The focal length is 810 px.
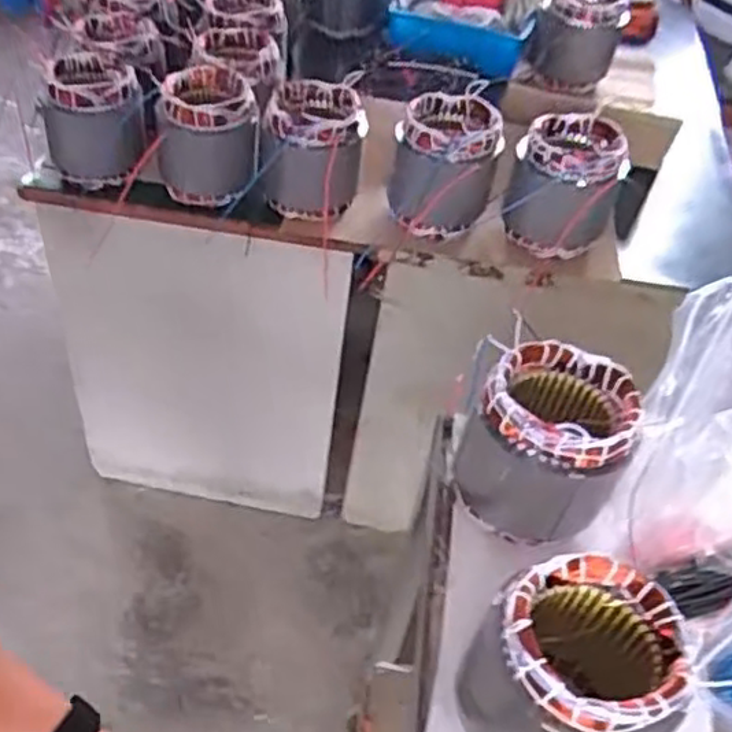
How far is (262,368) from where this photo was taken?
165.6 centimetres

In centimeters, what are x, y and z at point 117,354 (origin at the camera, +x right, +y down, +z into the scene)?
(-52.7, -2.4, 168.6)

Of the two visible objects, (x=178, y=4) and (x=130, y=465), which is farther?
(x=130, y=465)

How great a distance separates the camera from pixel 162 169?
53.84 inches

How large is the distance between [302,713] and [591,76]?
142.6 centimetres

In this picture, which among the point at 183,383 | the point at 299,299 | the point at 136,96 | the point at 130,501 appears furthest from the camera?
the point at 130,501

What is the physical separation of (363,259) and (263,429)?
55.1 cm

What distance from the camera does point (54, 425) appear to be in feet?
6.64

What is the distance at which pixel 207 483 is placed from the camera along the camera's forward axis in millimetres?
1891

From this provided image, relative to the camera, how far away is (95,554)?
175.2 cm

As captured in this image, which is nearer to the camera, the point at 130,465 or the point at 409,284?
the point at 409,284

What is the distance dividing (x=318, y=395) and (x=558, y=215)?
23.99 inches

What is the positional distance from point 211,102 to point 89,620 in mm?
1051

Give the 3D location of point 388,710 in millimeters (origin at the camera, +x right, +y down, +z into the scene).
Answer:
(40, 603, 1375)

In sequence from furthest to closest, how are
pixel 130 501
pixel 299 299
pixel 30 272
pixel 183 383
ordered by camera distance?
pixel 30 272, pixel 130 501, pixel 183 383, pixel 299 299

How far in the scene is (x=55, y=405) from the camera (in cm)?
204.9

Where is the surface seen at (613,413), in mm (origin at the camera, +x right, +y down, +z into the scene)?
(247, 51, 857)

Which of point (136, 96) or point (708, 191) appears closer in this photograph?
point (136, 96)

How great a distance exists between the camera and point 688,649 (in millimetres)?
622

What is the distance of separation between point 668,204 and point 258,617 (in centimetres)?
114.2

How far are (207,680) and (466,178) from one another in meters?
1.07

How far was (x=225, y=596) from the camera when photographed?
5.644ft

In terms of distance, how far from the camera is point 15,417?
2.11 m
